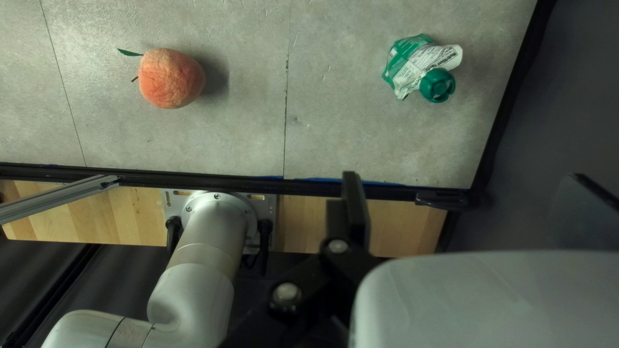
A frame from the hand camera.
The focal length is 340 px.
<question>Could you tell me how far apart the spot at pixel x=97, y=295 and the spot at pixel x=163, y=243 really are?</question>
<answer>About 43.0 centimeters.</answer>
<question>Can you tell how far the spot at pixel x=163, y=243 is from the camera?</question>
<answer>Roughly 62.0 centimeters from the viewpoint.</answer>
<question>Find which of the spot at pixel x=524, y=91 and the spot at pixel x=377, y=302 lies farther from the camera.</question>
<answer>The farther one is the spot at pixel x=524, y=91.</answer>
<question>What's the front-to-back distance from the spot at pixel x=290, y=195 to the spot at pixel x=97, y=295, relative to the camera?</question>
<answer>31.5 centimeters more distance.</answer>
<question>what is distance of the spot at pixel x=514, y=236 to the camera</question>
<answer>It's 48.3 centimeters away.</answer>
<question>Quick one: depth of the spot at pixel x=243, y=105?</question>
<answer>Roughly 49.2 centimeters from the viewpoint.</answer>
